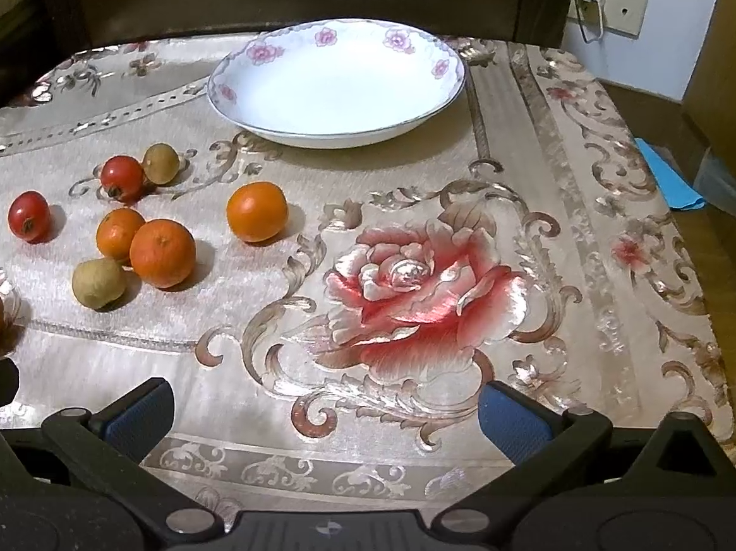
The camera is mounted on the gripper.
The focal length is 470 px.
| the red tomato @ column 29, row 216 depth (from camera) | 24.4 centimeters. |
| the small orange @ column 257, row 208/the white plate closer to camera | The small orange. |
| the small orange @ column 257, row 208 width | 3.2 centimeters. |
